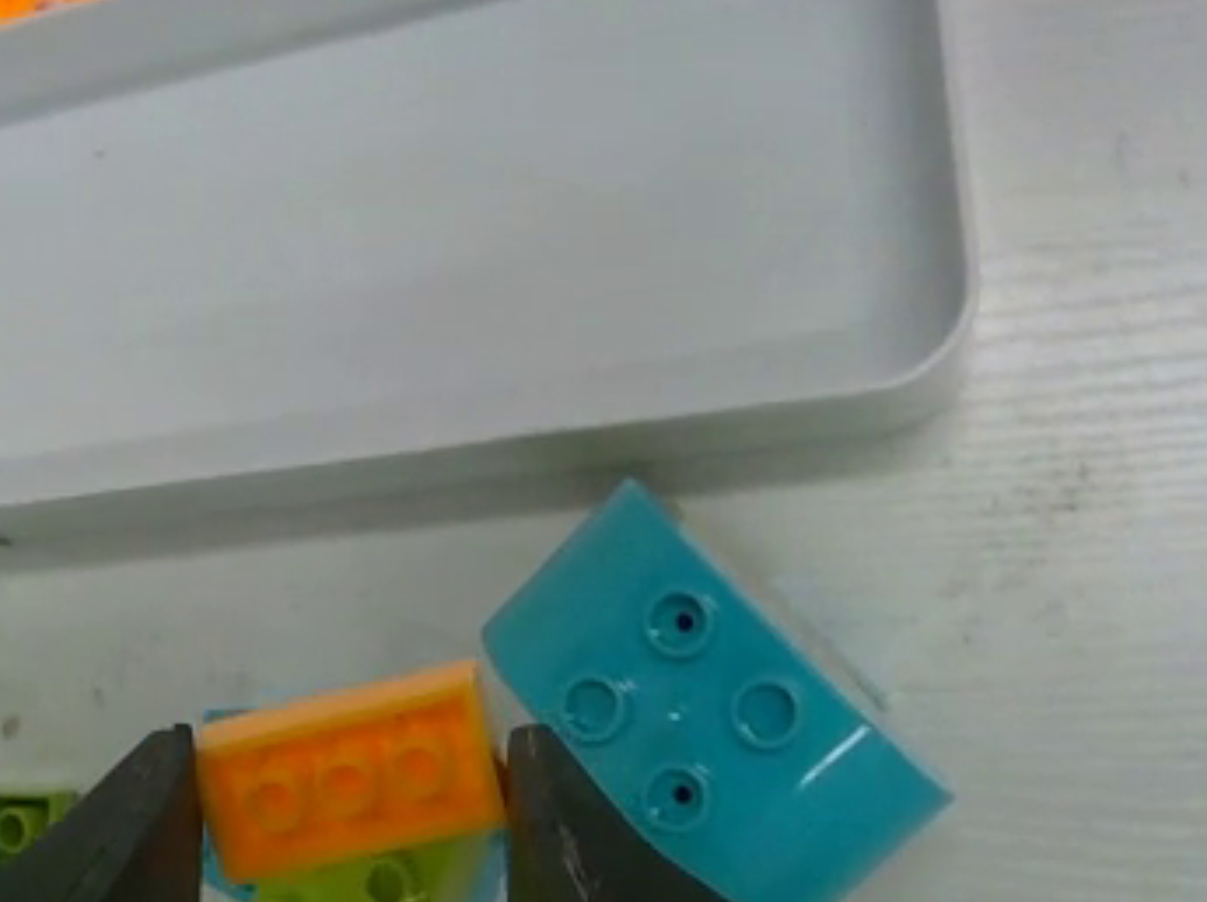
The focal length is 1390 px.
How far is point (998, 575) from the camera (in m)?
0.238
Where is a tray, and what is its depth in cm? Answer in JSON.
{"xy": [544, 159], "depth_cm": 27.2}
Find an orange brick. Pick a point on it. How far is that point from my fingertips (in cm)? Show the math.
Where the fingertips would meet: pixel (356, 758), depth ~ 14.9 cm
Orange brick: pixel (365, 770), depth ~ 14.0 cm
Forward = object depth - fingertip depth = 14.0 - 14.9 = -0.9 cm
Right of the fingertips ~ 0.1 cm
Down from the fingertips ~ 0.0 cm
Total distance = sqrt(forward**2 + right**2 + down**2) = sqrt((-0.9)**2 + 0.1**2 + 0.0**2) = 0.9 cm
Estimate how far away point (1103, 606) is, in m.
0.231
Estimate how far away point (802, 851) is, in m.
0.176
